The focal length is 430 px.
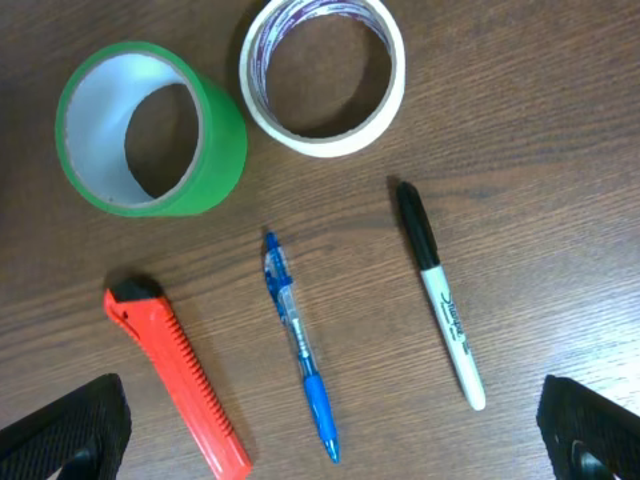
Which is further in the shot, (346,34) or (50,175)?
(50,175)

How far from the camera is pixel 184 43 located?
0.272 m

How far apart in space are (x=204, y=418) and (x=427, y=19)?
274mm

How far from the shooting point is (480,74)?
0.784ft

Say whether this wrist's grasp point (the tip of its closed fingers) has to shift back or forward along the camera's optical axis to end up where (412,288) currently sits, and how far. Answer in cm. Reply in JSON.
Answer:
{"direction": "forward", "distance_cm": 15.8}

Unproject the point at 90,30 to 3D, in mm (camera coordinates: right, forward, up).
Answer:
(-149, 285, 137)

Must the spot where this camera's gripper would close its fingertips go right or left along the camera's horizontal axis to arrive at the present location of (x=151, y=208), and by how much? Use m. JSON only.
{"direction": "left", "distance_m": 0.091}

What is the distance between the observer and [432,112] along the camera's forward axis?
0.804 feet

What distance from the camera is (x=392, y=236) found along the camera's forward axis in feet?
0.832

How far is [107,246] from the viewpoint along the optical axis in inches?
11.44

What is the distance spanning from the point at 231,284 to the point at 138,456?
0.450 feet

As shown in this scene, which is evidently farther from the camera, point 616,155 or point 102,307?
point 102,307

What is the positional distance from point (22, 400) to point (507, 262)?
13.34 inches

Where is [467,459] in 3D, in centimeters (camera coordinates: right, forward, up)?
(8.8, 25.2, -13.0)

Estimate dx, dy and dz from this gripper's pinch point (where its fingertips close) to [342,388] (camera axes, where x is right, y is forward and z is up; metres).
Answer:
(0.010, 0.170, -0.056)

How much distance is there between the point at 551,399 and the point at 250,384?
217 millimetres

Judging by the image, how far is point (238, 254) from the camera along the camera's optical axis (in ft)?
0.895

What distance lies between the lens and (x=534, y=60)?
0.764 ft

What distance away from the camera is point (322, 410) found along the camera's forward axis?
25.9 centimetres

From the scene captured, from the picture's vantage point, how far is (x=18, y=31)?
11.62 inches

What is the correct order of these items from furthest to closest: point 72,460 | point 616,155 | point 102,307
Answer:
point 102,307 > point 616,155 > point 72,460

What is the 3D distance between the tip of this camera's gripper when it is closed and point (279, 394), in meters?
0.191

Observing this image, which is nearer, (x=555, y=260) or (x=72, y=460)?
(x=72, y=460)

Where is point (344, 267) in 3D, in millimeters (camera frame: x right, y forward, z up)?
(15, 260, -16)

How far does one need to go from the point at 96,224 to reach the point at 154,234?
0.042m

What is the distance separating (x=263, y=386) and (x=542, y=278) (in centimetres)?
17.9

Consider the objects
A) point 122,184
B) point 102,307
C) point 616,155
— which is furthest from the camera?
point 102,307
